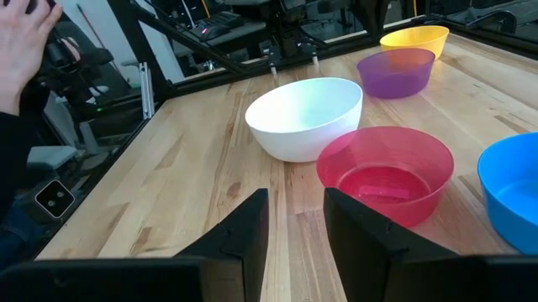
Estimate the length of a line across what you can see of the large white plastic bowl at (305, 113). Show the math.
True size ≈ 15.1 cm
Edges: (262, 147), (350, 80)
Size in the image = √((350 - 262)² + (147 - 80)²) = 111 px
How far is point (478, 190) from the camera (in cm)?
25.0
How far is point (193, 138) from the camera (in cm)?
49.4
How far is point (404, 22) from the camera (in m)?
0.72
